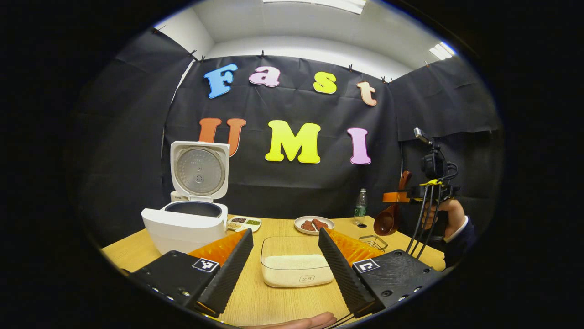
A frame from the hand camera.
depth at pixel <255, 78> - 81.8 cm
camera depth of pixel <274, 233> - 55.1 cm
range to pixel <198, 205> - 44.3 cm
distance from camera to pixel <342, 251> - 9.1 cm
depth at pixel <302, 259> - 36.6 cm
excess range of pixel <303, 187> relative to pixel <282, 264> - 50.6 cm
